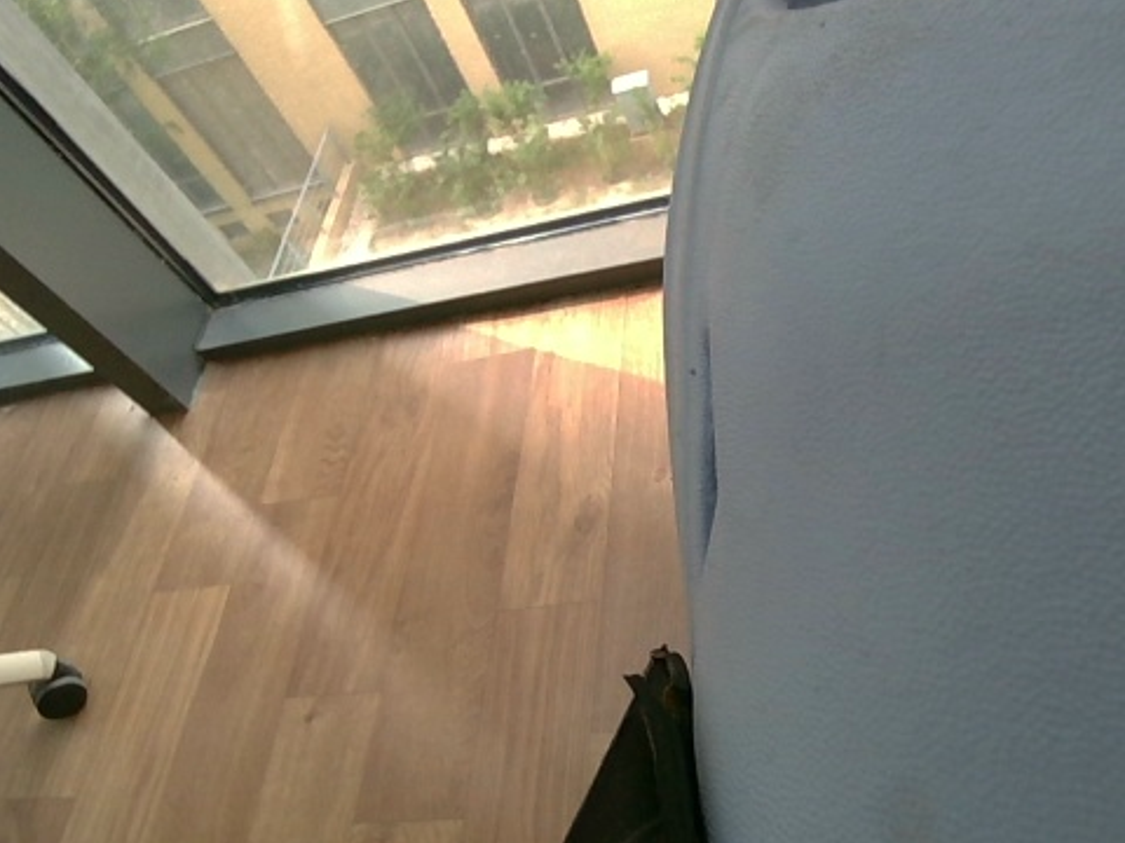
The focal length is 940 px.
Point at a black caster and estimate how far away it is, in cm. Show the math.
Pixel: (59, 698)
Opposite edges: (38, 711), (83, 674)
Apparent span = sqrt((83 - 38)**2 + (711 - 674)**2) = 58 px
Actual span ~ 5.3 cm
Depth = focal length * actual span / apparent span = 940 * 5.3 / 58 = 85.9 cm
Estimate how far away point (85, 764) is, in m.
0.872
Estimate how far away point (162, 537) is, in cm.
102.9
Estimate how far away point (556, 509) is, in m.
0.870
